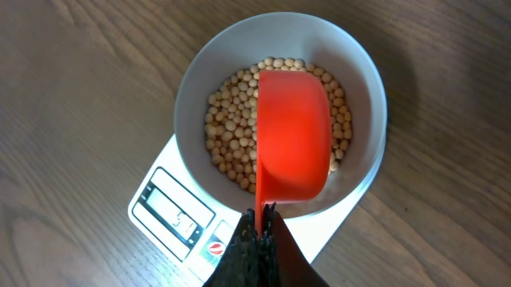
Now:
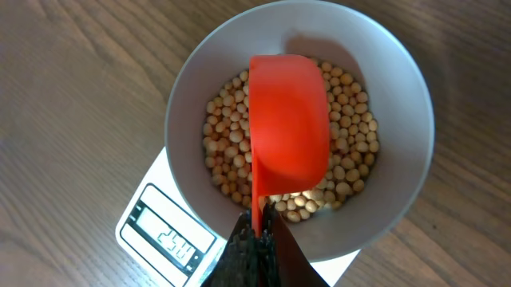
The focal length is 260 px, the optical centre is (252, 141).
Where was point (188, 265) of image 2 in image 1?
[190, 238]
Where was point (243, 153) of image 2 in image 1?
[238, 138]
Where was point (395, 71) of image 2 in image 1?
[360, 69]
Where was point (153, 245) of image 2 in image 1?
[161, 221]
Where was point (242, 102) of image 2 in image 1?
[237, 96]
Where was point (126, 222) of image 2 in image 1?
[138, 201]
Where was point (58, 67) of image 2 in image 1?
[83, 67]
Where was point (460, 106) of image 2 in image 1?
[430, 104]
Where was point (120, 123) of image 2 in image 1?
[134, 116]
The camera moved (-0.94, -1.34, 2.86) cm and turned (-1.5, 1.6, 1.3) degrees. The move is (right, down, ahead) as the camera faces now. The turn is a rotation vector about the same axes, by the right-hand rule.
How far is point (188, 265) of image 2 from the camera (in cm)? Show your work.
In image 1: (190, 238)
Lens distortion: small
Corrected for the turn = (190, 238) rotated by (1.5, -1.6, -1.3) degrees = (185, 232)
Shift in y = 232 − 265 = -33 px
Pixels from centre = 232 − 141 = 91 px
Depth = (focal length × move down − pixels from centre × move ahead) ÷ shift = (260 × (-1.34) − 91 × 2.86) ÷ (-33) = (-348.4 − 260.26) ÷ (-33) = -608.66 ÷ (-33) = 18.4 cm
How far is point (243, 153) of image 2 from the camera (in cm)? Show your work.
In image 1: (238, 138)
Lens distortion: small
Corrected for the turn = (238, 138) rotated by (1.5, -1.6, -1.3) degrees = (231, 132)
Shift in y = 132 − 153 = -21 px
Pixels from centre = 132 − 141 = -9 px
Depth = (focal length × move down − pixels from centre × move ahead) ÷ shift = (260 × (-1.34) − (-9) × 2.86) ÷ (-21) = (-348.4 − (-25.74)) ÷ (-21) = -322.66 ÷ (-21) = 15.4 cm
